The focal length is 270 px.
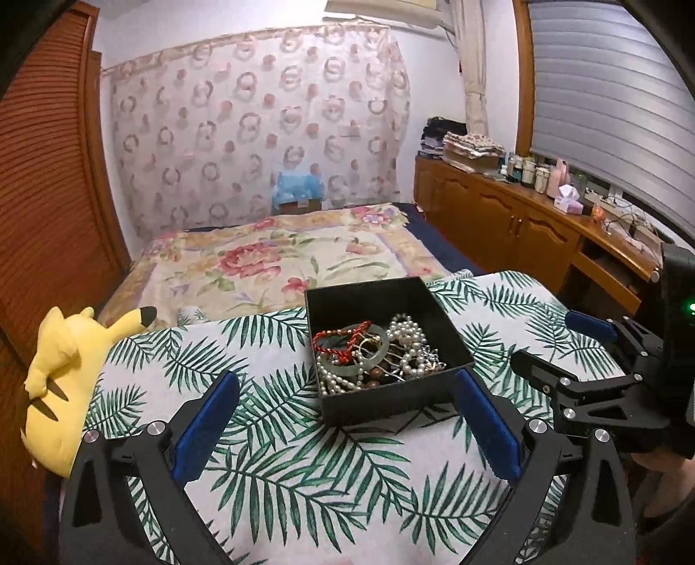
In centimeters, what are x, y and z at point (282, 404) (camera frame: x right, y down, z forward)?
(-5.9, 10.1, 22.9)

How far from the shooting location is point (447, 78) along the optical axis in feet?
5.099

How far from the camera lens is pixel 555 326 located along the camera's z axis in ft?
0.977

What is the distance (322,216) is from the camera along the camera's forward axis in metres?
1.336

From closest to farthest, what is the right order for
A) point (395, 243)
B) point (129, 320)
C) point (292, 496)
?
point (292, 496), point (129, 320), point (395, 243)

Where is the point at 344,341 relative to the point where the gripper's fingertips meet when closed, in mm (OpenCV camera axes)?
(-3, 14, 154)

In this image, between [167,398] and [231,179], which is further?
[231,179]

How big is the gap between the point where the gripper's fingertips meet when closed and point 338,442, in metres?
0.113

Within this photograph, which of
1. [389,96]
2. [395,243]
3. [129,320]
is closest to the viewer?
[129,320]

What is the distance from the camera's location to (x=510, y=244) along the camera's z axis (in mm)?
1264

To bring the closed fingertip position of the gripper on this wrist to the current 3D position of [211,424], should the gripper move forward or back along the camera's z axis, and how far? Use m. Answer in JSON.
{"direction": "back", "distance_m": 0.051}

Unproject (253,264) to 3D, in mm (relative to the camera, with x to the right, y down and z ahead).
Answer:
(-361, -120, 992)

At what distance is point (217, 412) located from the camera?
86 millimetres

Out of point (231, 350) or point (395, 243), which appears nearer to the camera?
point (231, 350)

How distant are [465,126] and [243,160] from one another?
170.7cm

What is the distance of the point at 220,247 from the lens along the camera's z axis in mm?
1126

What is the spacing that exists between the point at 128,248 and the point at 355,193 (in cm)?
199.7

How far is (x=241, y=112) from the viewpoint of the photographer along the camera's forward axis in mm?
1445

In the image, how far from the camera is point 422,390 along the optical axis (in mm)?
200

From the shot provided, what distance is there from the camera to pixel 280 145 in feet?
5.548

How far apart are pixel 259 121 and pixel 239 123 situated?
14.5cm

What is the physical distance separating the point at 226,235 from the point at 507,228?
1490mm

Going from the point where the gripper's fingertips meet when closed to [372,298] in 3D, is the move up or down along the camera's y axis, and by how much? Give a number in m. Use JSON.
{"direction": "up", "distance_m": 0.032}

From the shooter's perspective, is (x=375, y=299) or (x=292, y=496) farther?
(x=375, y=299)

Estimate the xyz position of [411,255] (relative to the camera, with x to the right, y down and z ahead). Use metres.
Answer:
(0.255, -0.161, 1.036)

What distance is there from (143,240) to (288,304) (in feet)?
6.032

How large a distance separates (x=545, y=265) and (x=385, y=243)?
2.693ft
